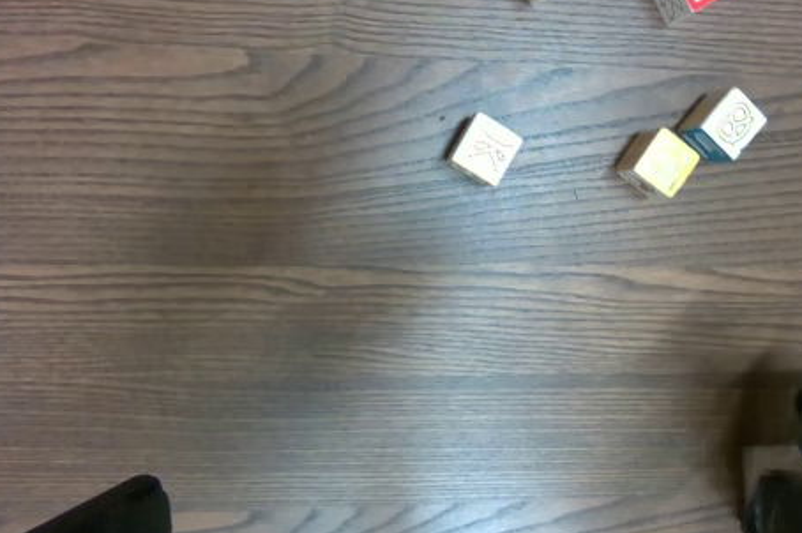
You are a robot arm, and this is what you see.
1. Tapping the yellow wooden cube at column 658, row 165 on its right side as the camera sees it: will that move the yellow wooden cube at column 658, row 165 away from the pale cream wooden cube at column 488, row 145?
no
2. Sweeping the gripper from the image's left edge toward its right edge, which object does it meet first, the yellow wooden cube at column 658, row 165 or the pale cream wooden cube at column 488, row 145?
the pale cream wooden cube
